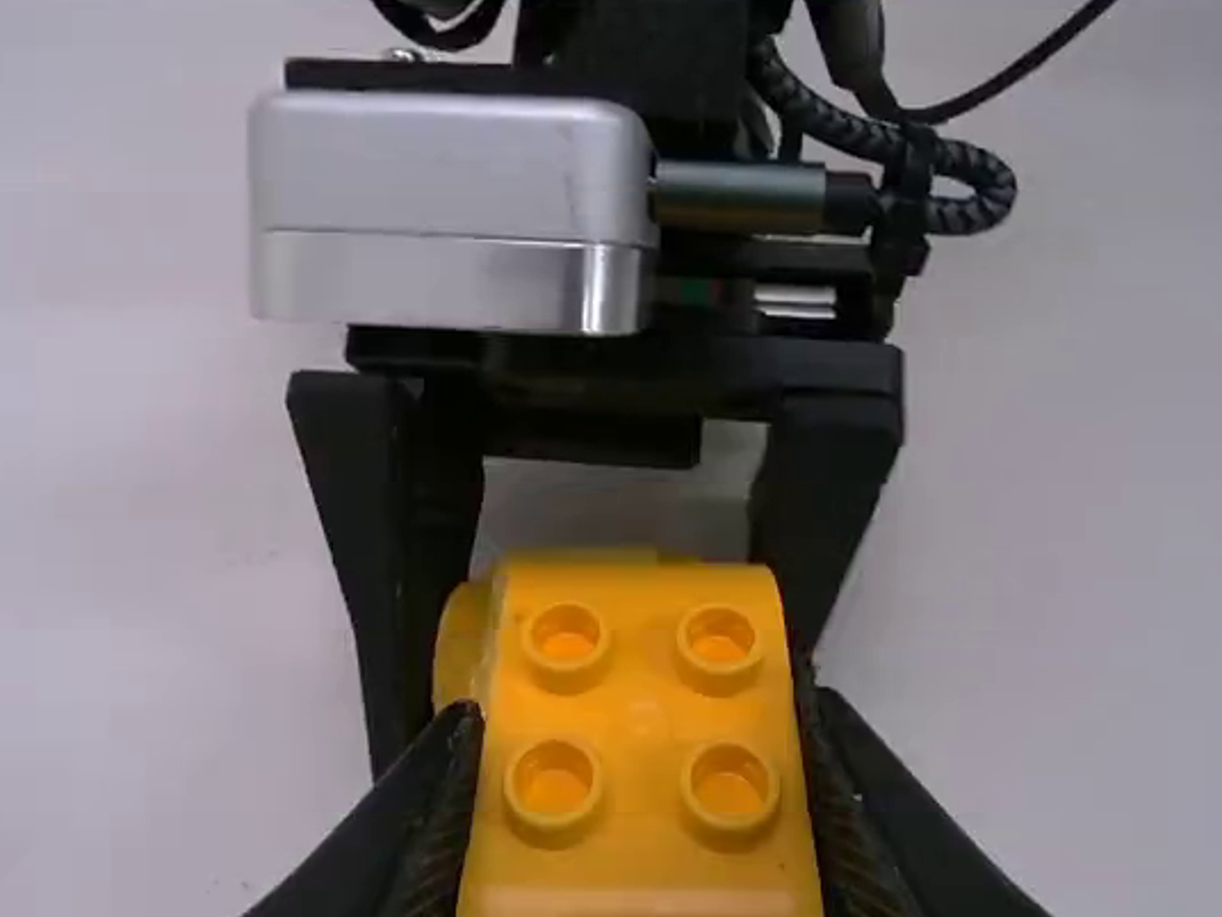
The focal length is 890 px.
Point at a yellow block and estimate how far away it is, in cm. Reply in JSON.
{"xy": [644, 826], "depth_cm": 7.9}
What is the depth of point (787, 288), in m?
0.15
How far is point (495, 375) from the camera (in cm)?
14.8
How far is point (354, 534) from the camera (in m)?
0.15
